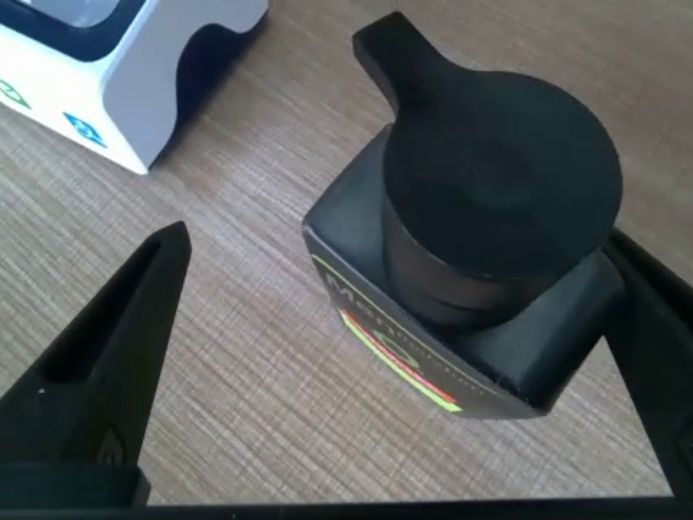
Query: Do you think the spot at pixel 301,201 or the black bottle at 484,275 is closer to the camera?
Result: The black bottle at 484,275 is closer.
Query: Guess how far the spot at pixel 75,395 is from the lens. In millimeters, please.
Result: Close to 72 mm.
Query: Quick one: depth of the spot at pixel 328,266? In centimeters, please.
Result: Its depth is about 10.8 cm.
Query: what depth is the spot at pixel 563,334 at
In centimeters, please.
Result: It's roughly 9.4 cm from the lens.
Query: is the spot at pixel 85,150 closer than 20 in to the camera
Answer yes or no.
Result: yes
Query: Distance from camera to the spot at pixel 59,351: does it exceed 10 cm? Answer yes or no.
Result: no
